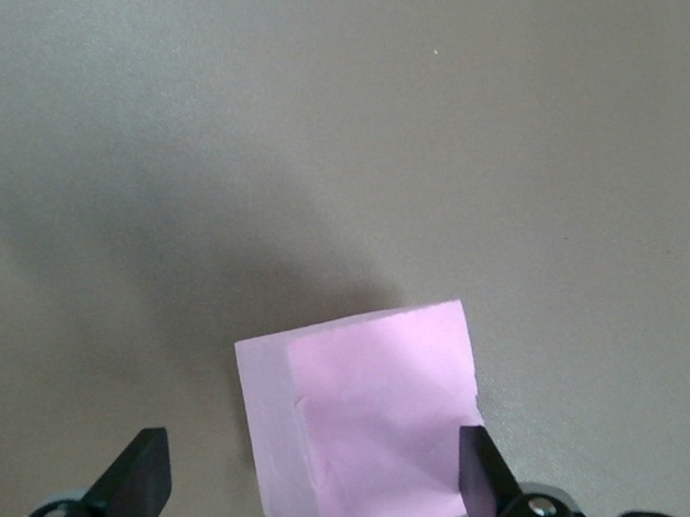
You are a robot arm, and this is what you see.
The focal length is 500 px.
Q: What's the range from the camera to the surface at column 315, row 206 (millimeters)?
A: Depth: 208 millimeters.
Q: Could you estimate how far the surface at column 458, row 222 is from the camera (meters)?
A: The depth is 0.211 meters.
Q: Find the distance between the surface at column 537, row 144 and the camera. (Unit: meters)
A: Around 0.216 meters.
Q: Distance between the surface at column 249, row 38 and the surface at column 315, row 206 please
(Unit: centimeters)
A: Looks like 7.9 centimeters.
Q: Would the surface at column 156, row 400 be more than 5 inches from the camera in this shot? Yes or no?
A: yes
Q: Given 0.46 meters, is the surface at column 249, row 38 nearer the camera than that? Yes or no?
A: yes
